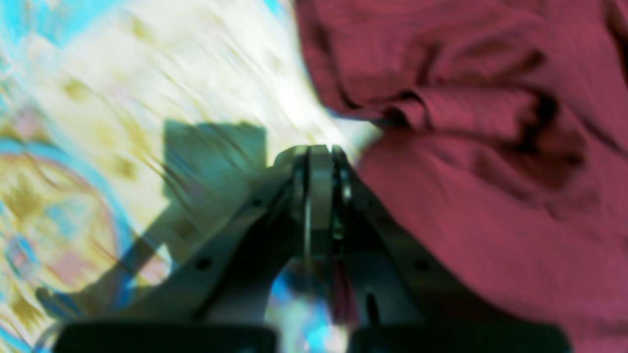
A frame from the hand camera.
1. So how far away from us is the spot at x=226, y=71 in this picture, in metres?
That's 0.104 metres.
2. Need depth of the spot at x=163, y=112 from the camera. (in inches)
That's 4.0 inches.
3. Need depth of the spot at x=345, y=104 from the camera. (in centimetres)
Its depth is about 11.4 centimetres.
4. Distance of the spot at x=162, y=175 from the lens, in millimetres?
Maybe 105 millimetres.
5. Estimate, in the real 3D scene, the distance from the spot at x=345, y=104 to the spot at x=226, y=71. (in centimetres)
Approximately 5.0 centimetres.
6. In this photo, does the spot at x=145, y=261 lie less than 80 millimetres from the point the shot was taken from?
no
